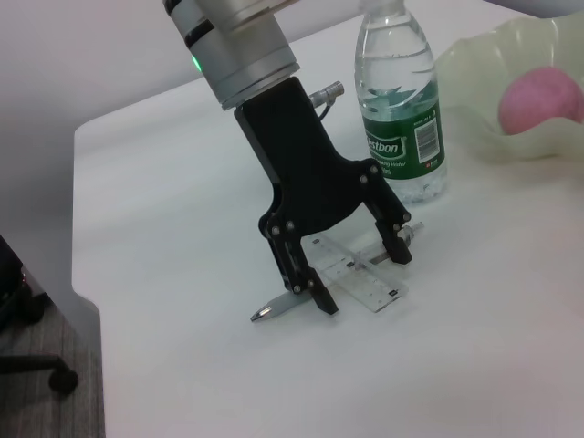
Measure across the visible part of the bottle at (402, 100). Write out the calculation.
Physical size ≈ 5.8 cm
Edge pixels: (359, 105), (438, 96)
Apparent size = sqrt((438 - 359)^2 + (105 - 96)^2) = 80 px
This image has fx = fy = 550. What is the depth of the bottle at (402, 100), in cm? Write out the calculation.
Depth = focal length * physical size / apparent size = 550 * 5.8 / 80 = 39.9 cm
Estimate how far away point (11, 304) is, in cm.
173.1
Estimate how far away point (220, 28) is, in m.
0.31
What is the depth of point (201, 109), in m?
0.73
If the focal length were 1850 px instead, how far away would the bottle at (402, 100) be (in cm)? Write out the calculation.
Depth = focal length * physical size / apparent size = 1850 * 5.8 / 80 = 134.1 cm
